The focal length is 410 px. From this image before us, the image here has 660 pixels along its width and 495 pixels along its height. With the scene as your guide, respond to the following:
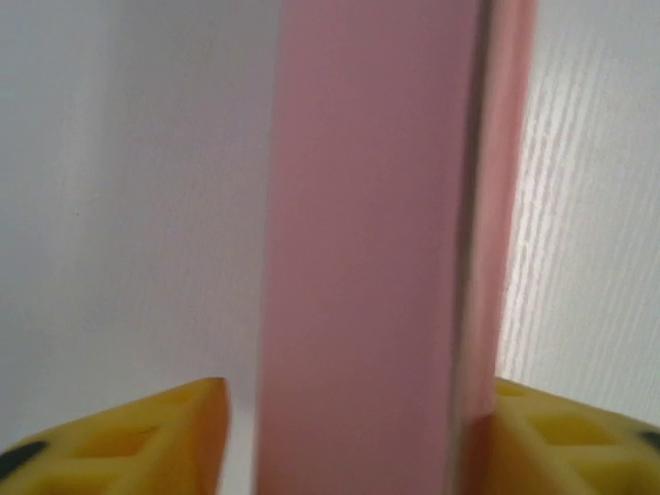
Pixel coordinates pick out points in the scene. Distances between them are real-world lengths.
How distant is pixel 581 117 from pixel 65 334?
0.225m

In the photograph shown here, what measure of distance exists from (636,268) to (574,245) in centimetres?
3.0

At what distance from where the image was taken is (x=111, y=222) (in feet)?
0.527

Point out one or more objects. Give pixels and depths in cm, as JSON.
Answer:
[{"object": "box", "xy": [361, 258], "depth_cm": 11.3}]

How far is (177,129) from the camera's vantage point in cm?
15.9

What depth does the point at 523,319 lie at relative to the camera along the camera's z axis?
0.559 ft

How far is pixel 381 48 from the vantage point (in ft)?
0.391

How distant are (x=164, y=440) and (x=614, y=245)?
0.185 m

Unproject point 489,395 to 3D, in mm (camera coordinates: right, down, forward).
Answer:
(31, 28, 76)

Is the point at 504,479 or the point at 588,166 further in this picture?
the point at 588,166

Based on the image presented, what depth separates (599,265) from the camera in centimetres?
17.1

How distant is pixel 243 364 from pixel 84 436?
10.2 cm

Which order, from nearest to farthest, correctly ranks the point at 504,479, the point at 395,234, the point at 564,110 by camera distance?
the point at 504,479 < the point at 395,234 < the point at 564,110

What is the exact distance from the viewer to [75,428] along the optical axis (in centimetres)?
7.0

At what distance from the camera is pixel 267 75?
0.520ft

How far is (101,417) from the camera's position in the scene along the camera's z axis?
73 millimetres

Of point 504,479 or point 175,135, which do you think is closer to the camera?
point 504,479

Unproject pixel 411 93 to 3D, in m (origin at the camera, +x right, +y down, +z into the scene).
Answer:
(0.025, -0.044, 0.116)
